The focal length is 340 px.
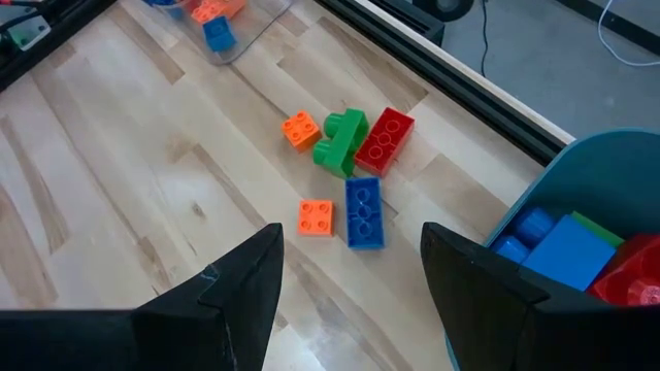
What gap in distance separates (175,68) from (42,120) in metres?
0.20

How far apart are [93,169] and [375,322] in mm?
374

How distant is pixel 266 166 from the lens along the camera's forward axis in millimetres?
364

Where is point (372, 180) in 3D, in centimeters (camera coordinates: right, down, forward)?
(4.1, -0.2, 31.5)

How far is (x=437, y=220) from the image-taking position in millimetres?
313

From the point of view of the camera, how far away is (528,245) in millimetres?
243

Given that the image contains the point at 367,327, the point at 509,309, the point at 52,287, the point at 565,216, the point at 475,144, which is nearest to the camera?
the point at 509,309

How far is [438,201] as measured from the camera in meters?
0.32

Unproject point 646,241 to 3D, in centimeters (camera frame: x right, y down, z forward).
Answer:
(22.0, 4.1, 23.0)

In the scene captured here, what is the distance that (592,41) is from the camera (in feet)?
4.06

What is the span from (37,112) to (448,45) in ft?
4.37

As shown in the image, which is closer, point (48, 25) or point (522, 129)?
point (522, 129)

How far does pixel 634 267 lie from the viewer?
0.724 feet

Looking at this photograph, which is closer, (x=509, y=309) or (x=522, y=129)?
(x=509, y=309)

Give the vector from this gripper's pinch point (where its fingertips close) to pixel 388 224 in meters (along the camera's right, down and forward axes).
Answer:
(0.046, 0.021, 0.212)

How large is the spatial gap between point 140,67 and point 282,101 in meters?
0.22

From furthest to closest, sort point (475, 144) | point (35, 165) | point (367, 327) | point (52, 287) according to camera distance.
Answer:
point (35, 165)
point (52, 287)
point (475, 144)
point (367, 327)

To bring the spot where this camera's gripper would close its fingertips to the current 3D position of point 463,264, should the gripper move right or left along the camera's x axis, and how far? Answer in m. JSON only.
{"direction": "right", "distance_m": 0.022}

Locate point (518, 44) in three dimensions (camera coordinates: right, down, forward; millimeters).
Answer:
(735, -535, 1287)

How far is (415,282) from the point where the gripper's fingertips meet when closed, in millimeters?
213

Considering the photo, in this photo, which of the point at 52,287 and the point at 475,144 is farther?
the point at 52,287

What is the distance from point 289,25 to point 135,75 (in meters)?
0.22

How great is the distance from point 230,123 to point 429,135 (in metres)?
0.22

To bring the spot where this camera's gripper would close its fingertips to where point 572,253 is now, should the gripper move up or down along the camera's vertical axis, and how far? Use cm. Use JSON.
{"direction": "down", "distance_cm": 2.9}

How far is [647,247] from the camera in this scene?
0.741ft

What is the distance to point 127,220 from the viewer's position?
0.37 metres

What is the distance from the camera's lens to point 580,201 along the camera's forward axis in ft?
0.83
